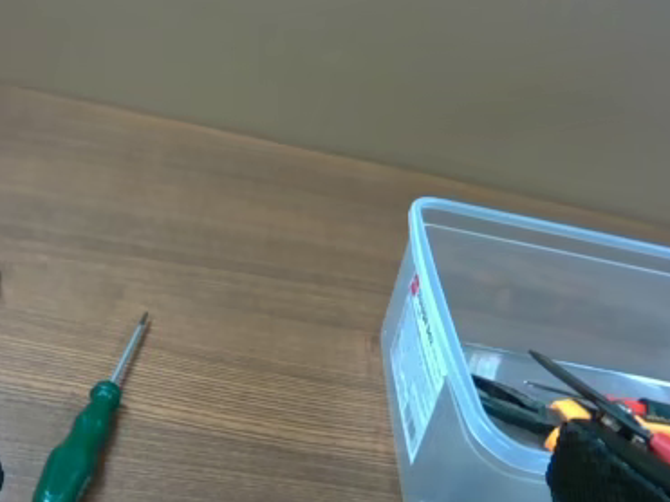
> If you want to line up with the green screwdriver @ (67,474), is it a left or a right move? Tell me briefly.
Hmm, left.
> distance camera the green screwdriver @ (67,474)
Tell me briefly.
Maybe 24.5 cm.
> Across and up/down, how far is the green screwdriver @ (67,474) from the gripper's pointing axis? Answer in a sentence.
The gripper should go 8.8 cm to the left and 12.4 cm down.
